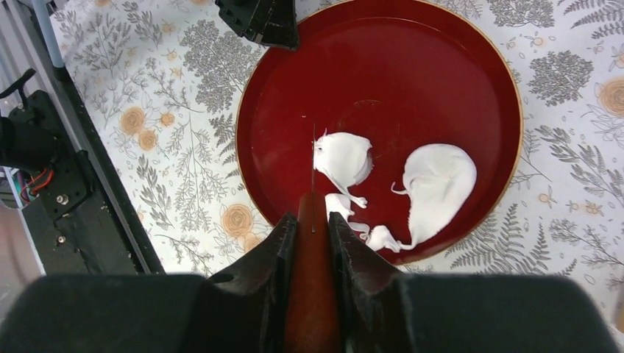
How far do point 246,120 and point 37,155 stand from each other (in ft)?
0.97

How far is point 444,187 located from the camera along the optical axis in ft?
1.06

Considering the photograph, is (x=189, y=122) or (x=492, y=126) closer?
(x=492, y=126)

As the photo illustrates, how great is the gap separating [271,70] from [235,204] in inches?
6.73

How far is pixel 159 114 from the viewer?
432 millimetres

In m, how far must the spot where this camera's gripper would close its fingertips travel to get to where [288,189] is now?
0.22

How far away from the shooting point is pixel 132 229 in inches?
16.21

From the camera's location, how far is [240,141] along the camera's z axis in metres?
0.38

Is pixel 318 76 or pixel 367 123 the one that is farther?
pixel 318 76

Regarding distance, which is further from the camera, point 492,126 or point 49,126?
point 49,126

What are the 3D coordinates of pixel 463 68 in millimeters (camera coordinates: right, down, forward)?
(165, -124, 351)

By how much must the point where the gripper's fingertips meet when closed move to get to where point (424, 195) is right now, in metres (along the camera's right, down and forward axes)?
(0.114, -0.002, 0.181)

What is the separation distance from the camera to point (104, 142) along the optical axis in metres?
0.44

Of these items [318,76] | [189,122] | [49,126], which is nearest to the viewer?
[318,76]

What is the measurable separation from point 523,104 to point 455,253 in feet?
0.57

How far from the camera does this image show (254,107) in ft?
1.28

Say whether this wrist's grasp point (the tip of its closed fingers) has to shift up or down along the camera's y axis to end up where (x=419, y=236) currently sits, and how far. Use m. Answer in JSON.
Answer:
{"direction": "down", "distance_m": 0.040}

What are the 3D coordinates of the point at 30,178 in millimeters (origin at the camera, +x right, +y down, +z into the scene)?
(-416, -3, 460)

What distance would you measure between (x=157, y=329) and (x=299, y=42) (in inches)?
15.21

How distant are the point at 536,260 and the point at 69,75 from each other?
66.0cm

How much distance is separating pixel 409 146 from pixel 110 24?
480 millimetres

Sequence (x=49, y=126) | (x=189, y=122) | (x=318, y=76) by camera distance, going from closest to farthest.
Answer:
(x=318, y=76), (x=189, y=122), (x=49, y=126)

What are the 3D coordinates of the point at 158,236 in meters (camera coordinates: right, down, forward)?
(-0.199, 0.071, 0.402)

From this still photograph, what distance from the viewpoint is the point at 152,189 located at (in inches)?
16.32

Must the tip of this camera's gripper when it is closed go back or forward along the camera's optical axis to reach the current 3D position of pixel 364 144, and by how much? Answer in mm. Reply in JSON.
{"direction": "forward", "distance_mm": 204}

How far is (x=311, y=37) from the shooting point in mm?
392

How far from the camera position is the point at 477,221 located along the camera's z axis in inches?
12.00
